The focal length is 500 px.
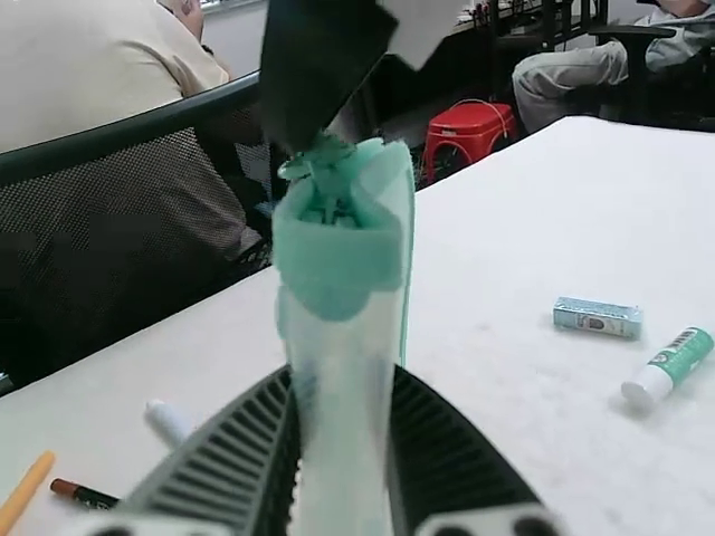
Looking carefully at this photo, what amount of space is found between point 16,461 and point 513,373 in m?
0.391

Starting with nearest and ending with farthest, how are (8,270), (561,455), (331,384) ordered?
(331,384) → (561,455) → (8,270)

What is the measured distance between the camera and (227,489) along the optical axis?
88 millimetres

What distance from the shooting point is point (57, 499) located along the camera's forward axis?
0.354 metres

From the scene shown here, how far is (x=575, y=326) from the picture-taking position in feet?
1.150

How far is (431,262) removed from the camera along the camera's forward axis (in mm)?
456

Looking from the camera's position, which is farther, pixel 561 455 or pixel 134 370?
pixel 134 370

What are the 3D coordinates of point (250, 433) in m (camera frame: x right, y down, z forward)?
(-0.022, 0.033, 0.102)

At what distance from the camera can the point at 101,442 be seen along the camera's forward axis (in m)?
0.390

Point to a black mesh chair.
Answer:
(101, 222)

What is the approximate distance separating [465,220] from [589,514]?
30.1cm

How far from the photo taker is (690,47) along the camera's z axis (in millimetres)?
1649

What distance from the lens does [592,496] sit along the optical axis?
0.258 metres

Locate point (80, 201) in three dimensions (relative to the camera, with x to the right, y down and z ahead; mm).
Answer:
(-308, -77, 564)

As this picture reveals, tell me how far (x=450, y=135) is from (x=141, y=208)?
161.3 cm

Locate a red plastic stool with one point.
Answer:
[470, 127]

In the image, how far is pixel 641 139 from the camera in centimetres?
56.9

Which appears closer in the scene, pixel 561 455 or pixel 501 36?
pixel 561 455

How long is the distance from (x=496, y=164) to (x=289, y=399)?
0.519 metres
